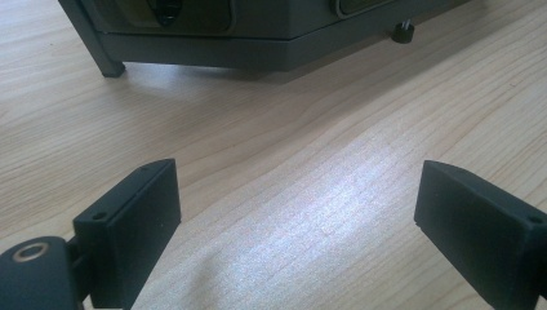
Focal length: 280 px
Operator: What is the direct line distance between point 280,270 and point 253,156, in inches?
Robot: 1.7 inches
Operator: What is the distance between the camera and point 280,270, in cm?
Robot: 8.0 centimetres
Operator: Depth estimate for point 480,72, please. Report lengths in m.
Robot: 0.140 metres
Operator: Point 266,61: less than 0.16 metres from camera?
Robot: yes
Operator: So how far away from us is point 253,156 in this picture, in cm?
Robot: 10.8 centimetres
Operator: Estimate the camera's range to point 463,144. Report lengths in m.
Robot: 0.109 metres
